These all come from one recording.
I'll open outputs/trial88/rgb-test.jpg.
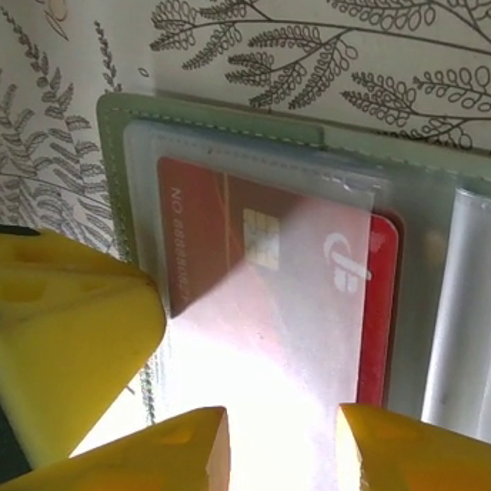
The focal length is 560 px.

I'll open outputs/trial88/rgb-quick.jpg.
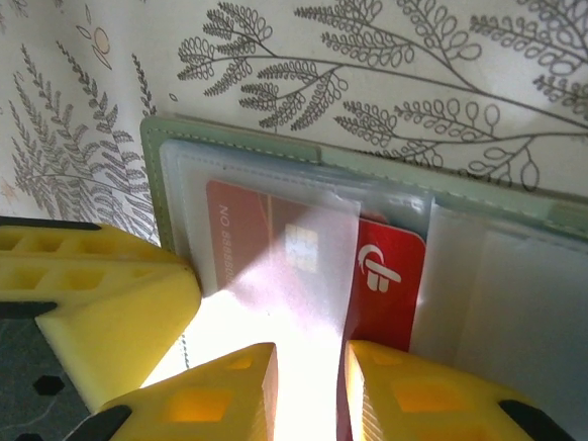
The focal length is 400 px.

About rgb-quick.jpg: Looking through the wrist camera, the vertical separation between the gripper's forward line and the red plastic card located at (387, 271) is 26 mm up.
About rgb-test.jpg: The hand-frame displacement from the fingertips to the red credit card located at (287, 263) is 1 mm right, 19 mm up and 23 mm forward.
